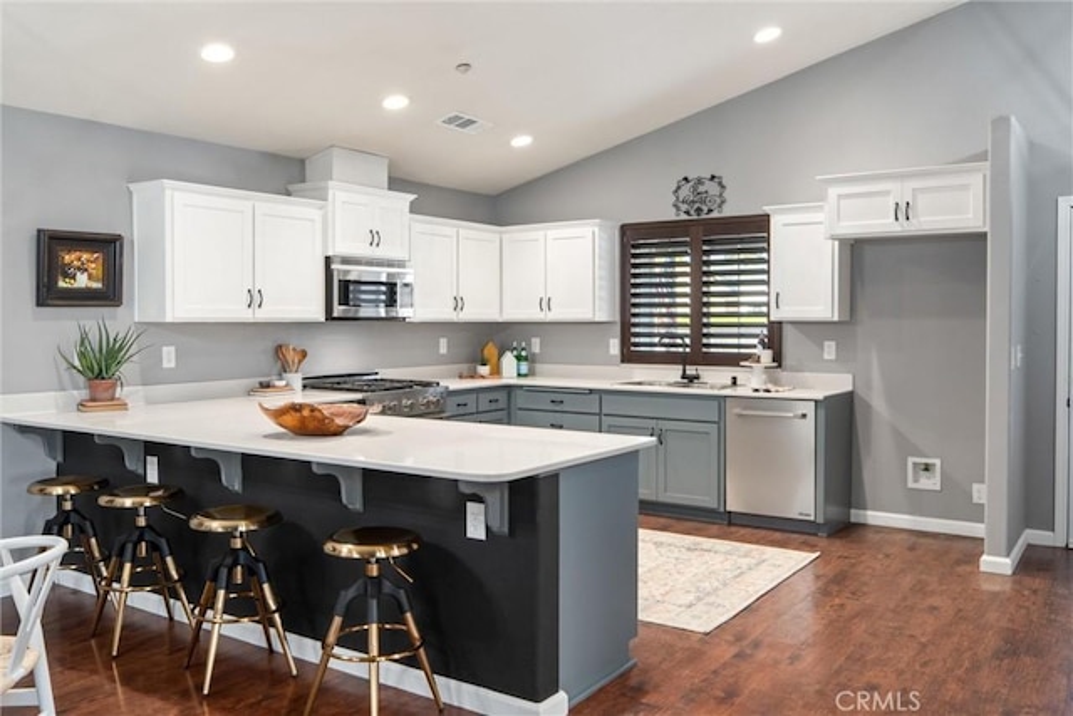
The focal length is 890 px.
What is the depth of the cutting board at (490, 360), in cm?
717.6
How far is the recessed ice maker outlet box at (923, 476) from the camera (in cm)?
554.3
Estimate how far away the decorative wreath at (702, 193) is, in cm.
632.0
